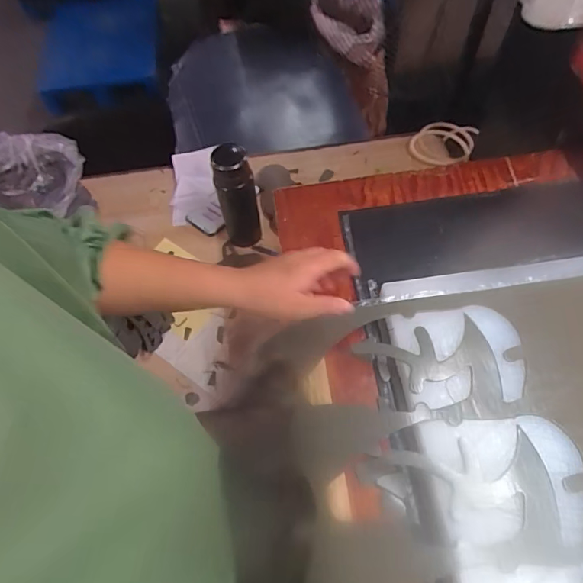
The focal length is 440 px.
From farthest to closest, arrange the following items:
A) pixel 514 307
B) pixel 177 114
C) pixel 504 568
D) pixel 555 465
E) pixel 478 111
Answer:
1. pixel 177 114
2. pixel 478 111
3. pixel 514 307
4. pixel 555 465
5. pixel 504 568

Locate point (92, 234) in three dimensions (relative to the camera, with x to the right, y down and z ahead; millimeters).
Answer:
(-193, -55, 424)

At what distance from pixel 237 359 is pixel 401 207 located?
390mm

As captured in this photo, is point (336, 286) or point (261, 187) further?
point (261, 187)

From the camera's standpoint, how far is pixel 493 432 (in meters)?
0.43

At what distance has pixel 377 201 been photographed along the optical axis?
0.64 m

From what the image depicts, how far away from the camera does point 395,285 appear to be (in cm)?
51.7

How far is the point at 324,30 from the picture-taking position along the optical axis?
1.68 m

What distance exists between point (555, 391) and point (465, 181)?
0.33 metres

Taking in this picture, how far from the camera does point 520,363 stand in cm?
45.9

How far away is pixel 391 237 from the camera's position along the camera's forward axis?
594 millimetres

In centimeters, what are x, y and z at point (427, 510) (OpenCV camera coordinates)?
(12.5, 20.1, 40.0)

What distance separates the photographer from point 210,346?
81.0 centimetres

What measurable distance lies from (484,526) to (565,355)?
196 millimetres

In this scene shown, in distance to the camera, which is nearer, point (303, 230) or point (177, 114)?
point (303, 230)

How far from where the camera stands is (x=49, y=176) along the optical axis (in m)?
0.88

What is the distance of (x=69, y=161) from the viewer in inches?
36.09

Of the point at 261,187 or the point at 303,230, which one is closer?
the point at 303,230

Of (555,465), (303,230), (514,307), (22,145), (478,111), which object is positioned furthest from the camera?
(478,111)

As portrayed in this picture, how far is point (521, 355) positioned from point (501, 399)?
0.183ft

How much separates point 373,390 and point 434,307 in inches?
4.66

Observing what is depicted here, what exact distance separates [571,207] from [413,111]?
821 mm

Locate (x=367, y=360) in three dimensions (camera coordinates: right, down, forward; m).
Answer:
(0.089, 0.081, 0.508)
